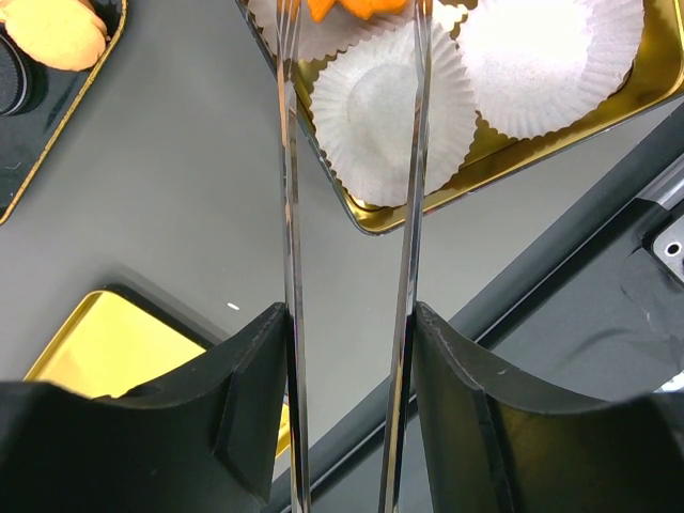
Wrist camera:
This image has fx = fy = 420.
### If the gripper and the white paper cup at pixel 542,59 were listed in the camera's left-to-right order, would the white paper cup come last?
yes

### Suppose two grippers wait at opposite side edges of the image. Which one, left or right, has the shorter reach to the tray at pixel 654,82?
right

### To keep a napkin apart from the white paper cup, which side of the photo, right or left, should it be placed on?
left

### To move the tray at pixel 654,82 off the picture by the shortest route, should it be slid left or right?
right

